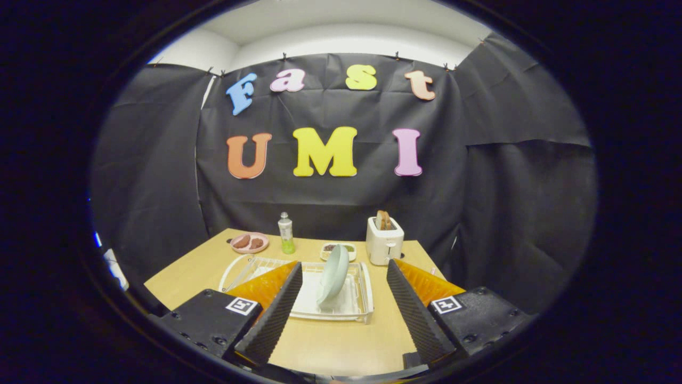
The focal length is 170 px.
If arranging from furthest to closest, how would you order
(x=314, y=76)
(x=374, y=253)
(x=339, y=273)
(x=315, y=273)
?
(x=314, y=76) > (x=374, y=253) > (x=315, y=273) > (x=339, y=273)

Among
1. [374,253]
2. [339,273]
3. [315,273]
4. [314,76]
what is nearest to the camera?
[339,273]

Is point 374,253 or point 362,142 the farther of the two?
point 362,142

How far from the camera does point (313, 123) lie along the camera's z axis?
2.813 ft

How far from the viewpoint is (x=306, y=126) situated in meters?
0.859

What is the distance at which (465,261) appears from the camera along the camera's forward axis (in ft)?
2.585

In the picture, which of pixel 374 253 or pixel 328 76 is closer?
pixel 374 253

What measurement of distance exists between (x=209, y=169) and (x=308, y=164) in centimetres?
67.9

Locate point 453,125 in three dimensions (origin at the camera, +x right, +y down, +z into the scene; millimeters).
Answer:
(705, -536, 860)

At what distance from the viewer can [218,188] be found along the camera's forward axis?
0.857 meters

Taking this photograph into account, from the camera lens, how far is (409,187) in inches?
36.83

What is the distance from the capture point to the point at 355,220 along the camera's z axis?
37.32 inches

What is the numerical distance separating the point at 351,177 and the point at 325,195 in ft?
0.598

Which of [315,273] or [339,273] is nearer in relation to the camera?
[339,273]

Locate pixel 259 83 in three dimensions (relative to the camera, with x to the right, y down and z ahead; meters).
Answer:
(-0.563, -0.853, 0.763)

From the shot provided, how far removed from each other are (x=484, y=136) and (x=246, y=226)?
152.9cm

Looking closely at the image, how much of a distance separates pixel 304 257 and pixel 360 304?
0.356 meters

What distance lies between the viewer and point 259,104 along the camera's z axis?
80.2 cm

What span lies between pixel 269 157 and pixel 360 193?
55.9cm

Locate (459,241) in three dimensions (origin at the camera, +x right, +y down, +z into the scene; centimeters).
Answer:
(74.8, 33.5, 91.7)

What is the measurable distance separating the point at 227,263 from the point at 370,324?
587 mm

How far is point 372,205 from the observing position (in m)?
0.939

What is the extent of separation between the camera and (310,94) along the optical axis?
819mm
